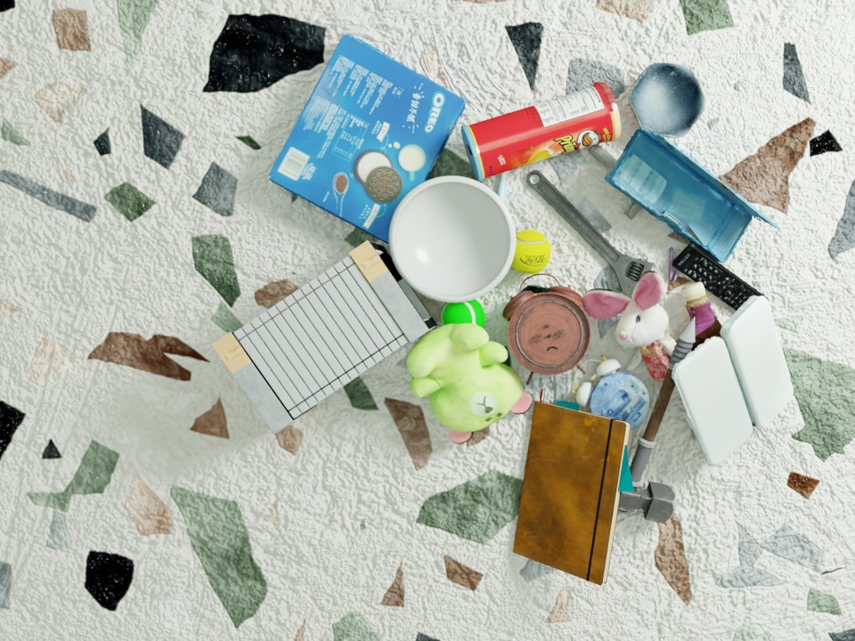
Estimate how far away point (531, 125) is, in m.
1.12
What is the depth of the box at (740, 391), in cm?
116.6
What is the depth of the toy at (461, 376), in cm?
116.3
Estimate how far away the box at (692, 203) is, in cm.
114.6
